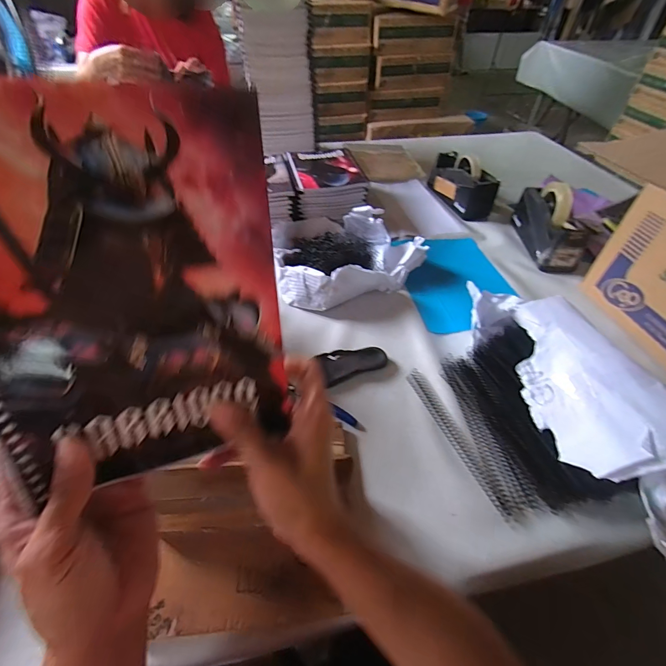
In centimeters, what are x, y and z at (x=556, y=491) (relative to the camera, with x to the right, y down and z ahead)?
(25.7, 18.3, 40.4)

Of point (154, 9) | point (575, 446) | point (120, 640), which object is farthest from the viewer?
point (154, 9)

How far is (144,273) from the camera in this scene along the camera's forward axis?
17.7 cm

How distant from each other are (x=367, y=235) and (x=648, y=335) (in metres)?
0.517

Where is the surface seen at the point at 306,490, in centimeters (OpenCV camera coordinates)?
(-1.6, 9.5, 21.2)

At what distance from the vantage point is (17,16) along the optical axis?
3.866 ft

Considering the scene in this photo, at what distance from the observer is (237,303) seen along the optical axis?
0.199m

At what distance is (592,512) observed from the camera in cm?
40.4

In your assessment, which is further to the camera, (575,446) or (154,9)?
(154,9)

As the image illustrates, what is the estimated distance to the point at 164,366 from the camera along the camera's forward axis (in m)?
0.198

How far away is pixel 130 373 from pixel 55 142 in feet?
0.363

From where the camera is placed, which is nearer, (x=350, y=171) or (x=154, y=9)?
(x=350, y=171)

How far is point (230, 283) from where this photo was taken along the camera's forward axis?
0.194 m

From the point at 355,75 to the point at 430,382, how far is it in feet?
5.406

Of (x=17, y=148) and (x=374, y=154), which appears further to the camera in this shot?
(x=374, y=154)

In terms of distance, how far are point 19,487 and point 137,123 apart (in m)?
0.192

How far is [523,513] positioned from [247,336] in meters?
0.397

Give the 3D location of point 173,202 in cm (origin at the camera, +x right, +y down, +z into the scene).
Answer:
(-7.7, -6.3, 16.8)

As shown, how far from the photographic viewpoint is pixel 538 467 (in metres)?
0.425

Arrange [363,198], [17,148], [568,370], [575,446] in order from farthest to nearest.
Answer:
[363,198] > [568,370] > [575,446] > [17,148]

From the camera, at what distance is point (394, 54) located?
157.1cm

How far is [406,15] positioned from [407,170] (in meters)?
0.962

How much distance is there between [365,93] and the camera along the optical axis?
165.7 cm
